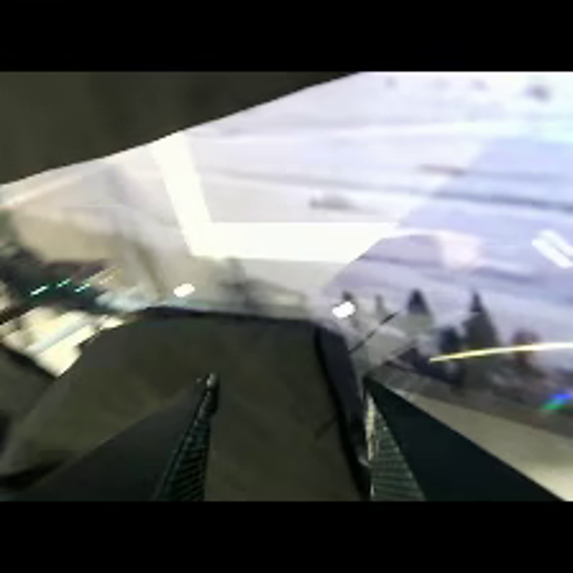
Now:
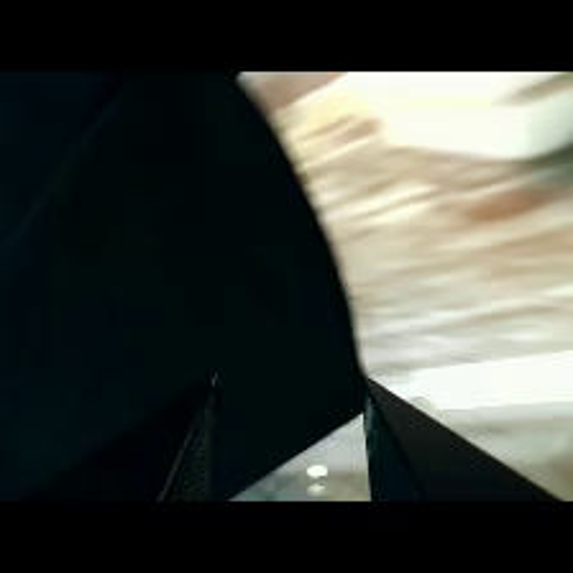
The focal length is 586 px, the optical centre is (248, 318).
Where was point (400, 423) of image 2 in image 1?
on the gripper
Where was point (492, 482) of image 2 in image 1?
on the gripper
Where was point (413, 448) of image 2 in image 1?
on the gripper
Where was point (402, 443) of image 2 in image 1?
on the gripper
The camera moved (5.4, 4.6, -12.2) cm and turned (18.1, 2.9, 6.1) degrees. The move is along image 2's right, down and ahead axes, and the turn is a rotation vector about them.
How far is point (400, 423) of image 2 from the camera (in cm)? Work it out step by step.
Match in image 1: it moves with the camera, so can't triangulate
Depth ≈ 14.0 cm
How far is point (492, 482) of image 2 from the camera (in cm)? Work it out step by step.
Match in image 1: it moves with the camera, so can't triangulate
Depth ≈ 11.0 cm
